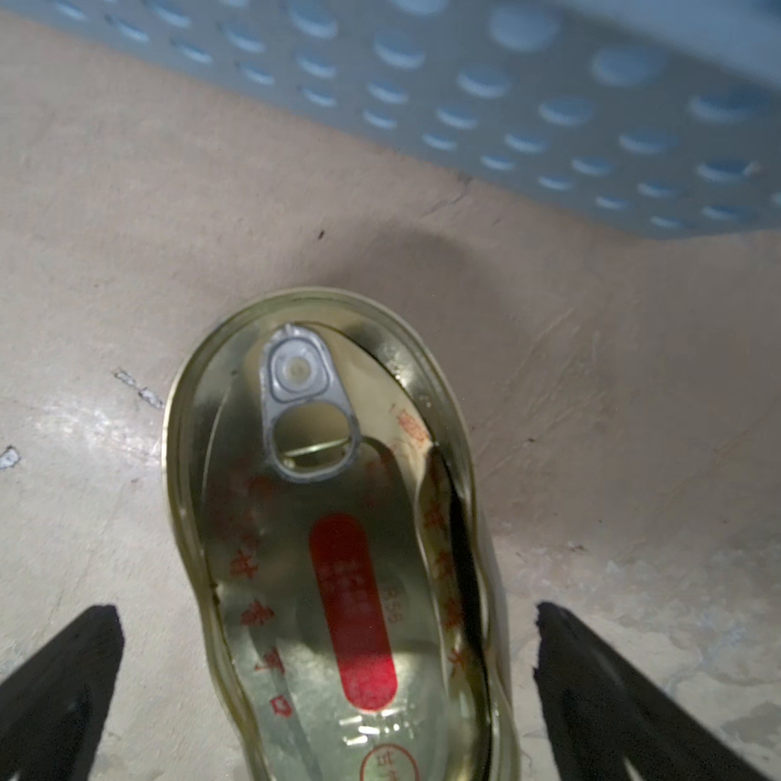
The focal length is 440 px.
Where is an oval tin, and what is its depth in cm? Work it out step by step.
Location: (345, 541)
Edge pixels: (191, 580), (478, 519)
Apparent size = sqrt((478 - 191)^2 + (580 - 519)^2) = 293 px
True size: about 6.8 cm
Distance = focal length * true size / apparent size = 440 * 6.8 / 293 = 10.2 cm
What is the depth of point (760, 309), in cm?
13.5
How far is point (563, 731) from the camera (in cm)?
8.6
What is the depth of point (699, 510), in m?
0.145
